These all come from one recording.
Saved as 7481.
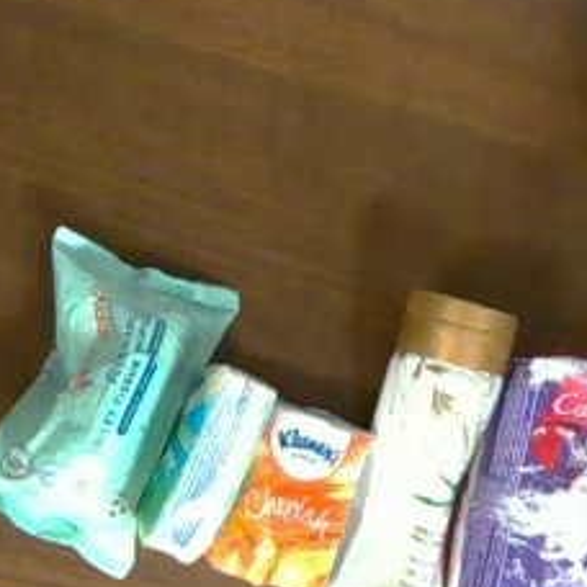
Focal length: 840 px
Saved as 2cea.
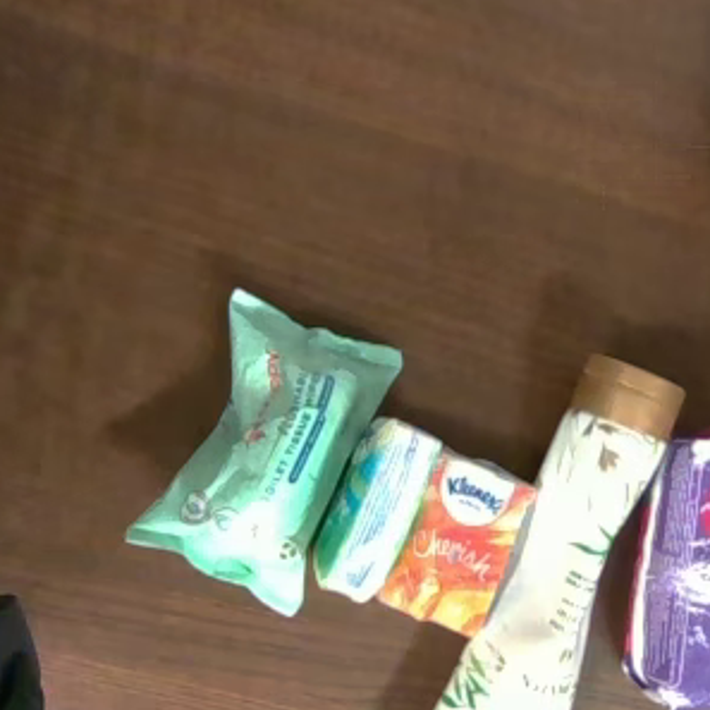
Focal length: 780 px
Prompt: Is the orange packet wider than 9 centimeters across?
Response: No

